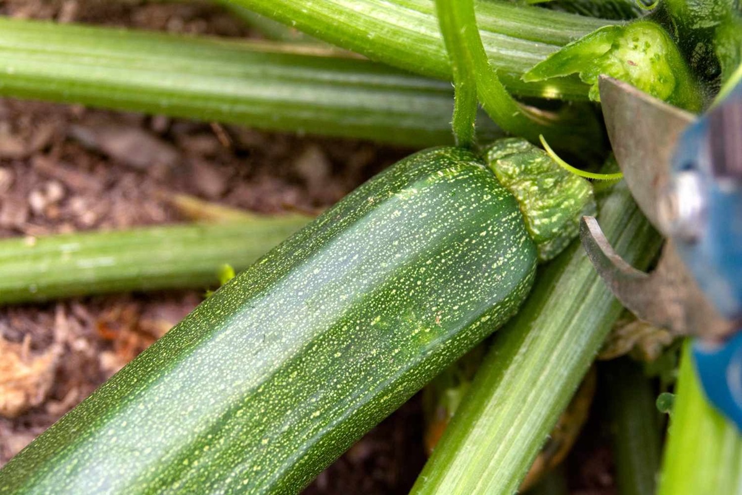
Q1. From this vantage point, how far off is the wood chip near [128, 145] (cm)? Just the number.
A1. 45.5

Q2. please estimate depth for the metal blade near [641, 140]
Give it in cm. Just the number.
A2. 28.6

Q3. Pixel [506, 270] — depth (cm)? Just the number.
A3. 32.8

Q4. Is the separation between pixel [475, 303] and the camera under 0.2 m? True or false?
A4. false

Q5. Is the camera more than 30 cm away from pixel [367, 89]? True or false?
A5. true

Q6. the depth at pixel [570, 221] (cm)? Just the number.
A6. 34.1

